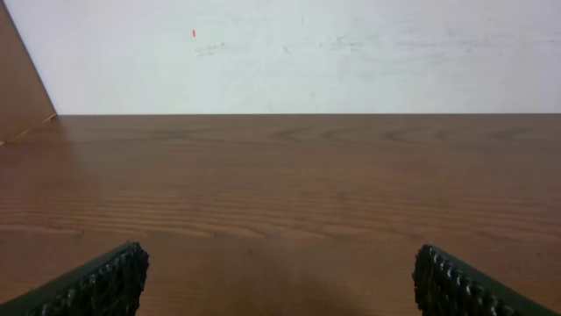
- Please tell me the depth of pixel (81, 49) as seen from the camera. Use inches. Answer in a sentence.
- The range from the camera to pixel (81, 49) is 22.2 in.
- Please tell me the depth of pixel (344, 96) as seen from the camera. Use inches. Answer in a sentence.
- The range from the camera to pixel (344, 96) is 23.4 in.
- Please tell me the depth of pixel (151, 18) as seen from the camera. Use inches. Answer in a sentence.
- The range from the camera to pixel (151, 18) is 20.9 in.
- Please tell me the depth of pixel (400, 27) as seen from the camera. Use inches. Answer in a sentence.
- The range from the camera to pixel (400, 27) is 20.6 in.
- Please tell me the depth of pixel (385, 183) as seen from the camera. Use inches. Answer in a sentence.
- The range from the camera to pixel (385, 183) is 15.8 in.
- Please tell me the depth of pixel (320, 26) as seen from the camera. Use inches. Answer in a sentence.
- The range from the camera to pixel (320, 26) is 20.8 in.
